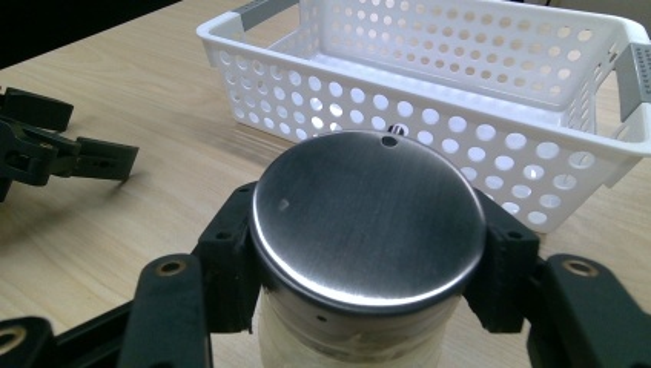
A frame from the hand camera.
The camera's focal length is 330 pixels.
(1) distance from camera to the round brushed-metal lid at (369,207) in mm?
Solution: 70 millimetres
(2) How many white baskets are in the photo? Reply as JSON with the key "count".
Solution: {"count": 1}
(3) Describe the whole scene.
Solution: A black gripper is around a pale container with a round metal top, above a light wood-look table. Behind it is a white plastic basket with round holes and grey handles. Part of another black mechanical device is visible at the left.
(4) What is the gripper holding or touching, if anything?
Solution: A container with a round metal lid
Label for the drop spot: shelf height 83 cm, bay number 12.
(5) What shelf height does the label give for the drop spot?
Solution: 83 cm
